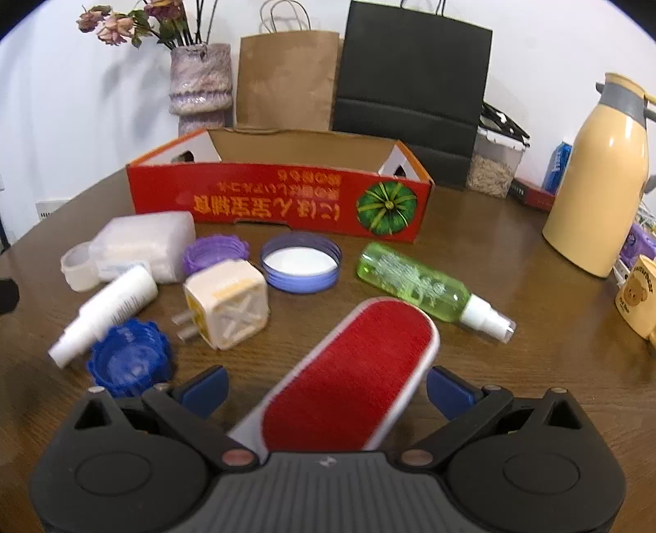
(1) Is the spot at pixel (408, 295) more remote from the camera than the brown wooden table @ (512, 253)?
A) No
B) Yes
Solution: A) No
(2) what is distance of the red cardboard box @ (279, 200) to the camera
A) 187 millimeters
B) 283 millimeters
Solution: B) 283 millimeters
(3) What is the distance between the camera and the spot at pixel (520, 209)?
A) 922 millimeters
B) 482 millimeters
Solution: B) 482 millimeters
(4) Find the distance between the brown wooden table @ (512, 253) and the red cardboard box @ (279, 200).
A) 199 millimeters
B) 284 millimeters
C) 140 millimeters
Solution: B) 284 millimeters
